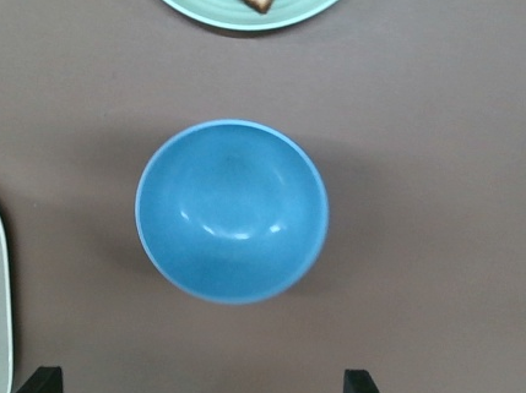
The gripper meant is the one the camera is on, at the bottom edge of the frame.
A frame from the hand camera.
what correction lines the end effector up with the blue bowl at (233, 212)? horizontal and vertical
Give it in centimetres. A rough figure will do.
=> Adjust 1 cm right and 3 cm up.
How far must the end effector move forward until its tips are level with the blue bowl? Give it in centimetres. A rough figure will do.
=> About 22 cm, forward only.
